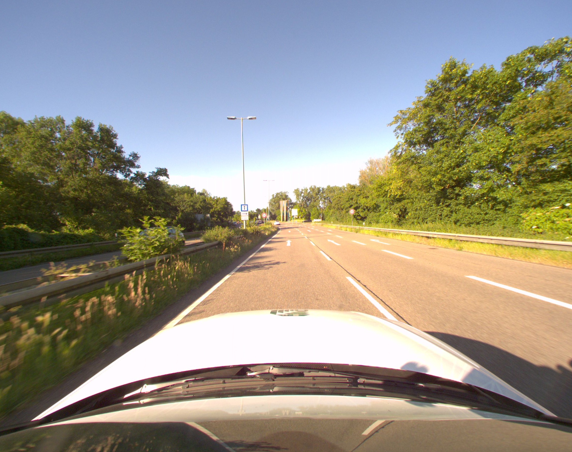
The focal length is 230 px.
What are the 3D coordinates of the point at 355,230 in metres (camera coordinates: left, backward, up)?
(-9.03, -30.06, -0.57)

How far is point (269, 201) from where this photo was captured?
48905 mm

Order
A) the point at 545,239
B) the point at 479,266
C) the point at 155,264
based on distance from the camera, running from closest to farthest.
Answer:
the point at 155,264
the point at 479,266
the point at 545,239

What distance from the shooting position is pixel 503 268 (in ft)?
24.1

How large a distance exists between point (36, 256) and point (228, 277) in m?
12.5

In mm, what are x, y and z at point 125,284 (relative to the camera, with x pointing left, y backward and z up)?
(3045, -4434, -1093)

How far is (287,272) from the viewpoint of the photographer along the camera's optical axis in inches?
282

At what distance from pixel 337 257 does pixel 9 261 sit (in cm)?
1510

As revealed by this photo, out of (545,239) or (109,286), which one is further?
(545,239)

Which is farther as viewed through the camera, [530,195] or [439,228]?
[439,228]

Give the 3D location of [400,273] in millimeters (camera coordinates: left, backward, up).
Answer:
(-3310, -6763, -1355)

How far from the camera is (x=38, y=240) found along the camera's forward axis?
1637 cm

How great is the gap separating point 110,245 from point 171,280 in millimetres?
15716

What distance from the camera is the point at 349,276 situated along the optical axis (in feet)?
21.7

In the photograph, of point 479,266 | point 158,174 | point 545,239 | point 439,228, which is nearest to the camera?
point 479,266

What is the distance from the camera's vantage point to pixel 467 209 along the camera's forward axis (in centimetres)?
1653

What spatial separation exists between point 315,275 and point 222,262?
3577 millimetres

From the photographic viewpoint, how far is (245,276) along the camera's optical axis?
6724mm

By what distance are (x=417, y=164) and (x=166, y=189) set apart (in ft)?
121

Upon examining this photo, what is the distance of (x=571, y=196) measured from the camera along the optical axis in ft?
33.4

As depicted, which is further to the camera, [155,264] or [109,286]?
[155,264]

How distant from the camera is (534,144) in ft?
34.4

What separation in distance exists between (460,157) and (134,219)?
4024cm
